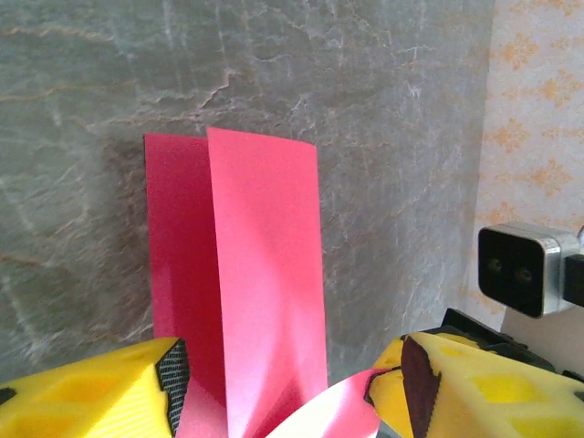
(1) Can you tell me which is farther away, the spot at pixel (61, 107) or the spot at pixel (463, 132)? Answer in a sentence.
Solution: Given the spot at pixel (61, 107) and the spot at pixel (463, 132), the farther one from the lens is the spot at pixel (463, 132).
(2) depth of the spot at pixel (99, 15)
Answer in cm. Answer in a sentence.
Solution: Looking through the camera, the spot at pixel (99, 15) is about 9.0cm away.
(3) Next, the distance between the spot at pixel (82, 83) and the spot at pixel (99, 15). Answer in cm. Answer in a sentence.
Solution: From the spot at pixel (82, 83) to the spot at pixel (99, 15) it is 1.8cm.
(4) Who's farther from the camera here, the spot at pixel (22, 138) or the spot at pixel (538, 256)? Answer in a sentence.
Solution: Between the spot at pixel (22, 138) and the spot at pixel (538, 256), the more distant from the lens is the spot at pixel (538, 256).
